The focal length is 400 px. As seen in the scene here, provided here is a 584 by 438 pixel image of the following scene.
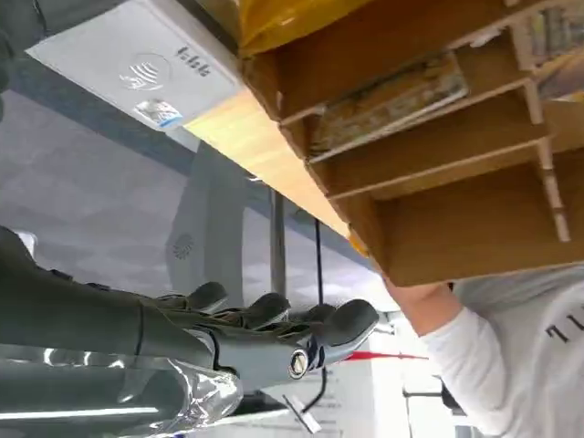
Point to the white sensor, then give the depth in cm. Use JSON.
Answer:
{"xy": [136, 64], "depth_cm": 20.5}

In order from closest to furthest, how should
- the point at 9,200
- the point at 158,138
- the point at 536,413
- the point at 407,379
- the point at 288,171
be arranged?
the point at 288,171
the point at 536,413
the point at 158,138
the point at 9,200
the point at 407,379

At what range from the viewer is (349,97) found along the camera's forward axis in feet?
0.574

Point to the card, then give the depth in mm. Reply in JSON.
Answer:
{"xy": [387, 90], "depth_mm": 165}

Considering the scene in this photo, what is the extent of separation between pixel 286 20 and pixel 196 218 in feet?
3.975

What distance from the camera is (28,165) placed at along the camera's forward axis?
1.758m

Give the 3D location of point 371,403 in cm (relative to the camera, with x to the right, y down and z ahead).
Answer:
(94.5, 221.4, 478.4)

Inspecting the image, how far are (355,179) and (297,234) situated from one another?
2.600m

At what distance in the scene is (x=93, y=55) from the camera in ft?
0.642

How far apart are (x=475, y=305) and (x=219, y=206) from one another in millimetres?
872

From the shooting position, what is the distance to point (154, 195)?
2.115 meters

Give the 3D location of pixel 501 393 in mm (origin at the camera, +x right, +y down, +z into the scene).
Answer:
(354, 297, 696)

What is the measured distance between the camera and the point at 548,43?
0.177m

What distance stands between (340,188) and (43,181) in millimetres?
2129

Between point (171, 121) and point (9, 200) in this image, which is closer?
point (171, 121)

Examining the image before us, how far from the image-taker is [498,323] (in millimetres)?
748

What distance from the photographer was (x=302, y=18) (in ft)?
0.515

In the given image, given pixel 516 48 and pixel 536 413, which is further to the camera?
pixel 536 413

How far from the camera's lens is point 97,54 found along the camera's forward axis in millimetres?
196
